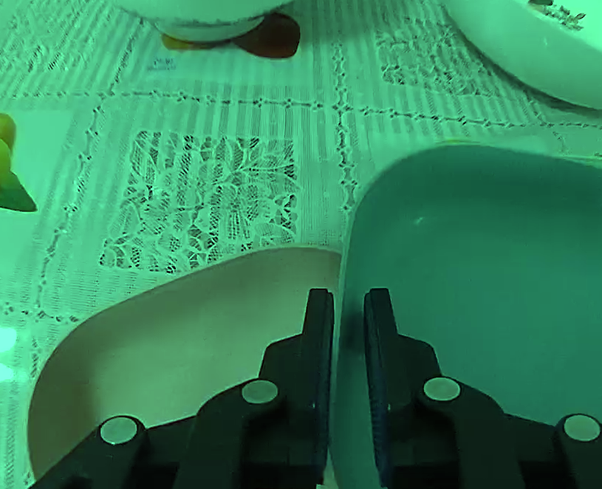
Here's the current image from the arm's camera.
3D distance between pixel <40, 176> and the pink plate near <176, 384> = 11.8 cm
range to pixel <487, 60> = 26.3 cm
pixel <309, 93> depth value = 22.7 cm
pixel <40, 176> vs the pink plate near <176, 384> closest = The pink plate near <176, 384>
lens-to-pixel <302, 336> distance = 10.2 cm
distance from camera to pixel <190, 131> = 21.0 cm
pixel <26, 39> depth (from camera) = 22.9 cm
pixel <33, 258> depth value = 17.2 cm
